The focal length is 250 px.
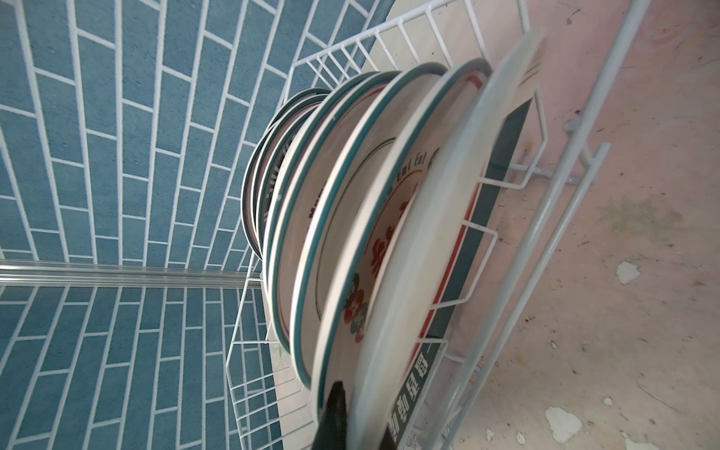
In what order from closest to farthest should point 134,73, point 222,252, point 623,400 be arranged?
point 623,400, point 134,73, point 222,252

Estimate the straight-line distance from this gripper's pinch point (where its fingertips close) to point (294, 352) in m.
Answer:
0.025

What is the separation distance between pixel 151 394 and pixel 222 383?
0.405 feet

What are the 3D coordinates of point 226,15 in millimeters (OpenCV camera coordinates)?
(-161, -281, 329)

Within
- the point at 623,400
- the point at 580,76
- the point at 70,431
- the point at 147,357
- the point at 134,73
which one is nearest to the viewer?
the point at 623,400

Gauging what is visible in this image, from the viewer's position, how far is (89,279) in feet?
1.708

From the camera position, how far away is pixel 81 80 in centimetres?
32.7

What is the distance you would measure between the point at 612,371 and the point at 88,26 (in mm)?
577

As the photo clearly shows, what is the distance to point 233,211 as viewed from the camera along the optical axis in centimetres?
55.4

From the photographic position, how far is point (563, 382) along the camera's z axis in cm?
17.0

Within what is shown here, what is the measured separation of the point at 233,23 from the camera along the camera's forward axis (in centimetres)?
33.7

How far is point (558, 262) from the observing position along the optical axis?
0.585 feet

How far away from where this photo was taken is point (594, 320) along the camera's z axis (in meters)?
0.161

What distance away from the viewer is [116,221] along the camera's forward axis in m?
0.481

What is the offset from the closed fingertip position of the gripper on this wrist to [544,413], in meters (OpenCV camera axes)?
(0.137, 0.058, 0.082)

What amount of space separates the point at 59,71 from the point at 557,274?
569mm

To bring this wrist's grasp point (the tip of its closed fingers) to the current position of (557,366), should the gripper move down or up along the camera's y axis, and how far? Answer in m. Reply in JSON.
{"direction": "down", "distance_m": 0.026}

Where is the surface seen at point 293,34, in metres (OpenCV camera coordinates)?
(-0.082, -0.287, 0.367)

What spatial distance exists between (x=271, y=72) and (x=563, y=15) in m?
0.358

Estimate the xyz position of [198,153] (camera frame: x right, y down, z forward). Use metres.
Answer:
(-0.266, -0.151, 0.442)

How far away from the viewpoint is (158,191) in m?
0.467

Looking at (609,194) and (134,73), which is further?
(134,73)

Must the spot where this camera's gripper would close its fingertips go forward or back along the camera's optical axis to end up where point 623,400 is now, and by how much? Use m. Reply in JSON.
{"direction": "forward", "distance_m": 0.054}

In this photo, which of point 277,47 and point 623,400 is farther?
point 277,47

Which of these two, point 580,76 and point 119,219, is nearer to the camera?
point 580,76

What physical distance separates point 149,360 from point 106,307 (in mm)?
143

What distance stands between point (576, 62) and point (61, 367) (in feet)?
2.565
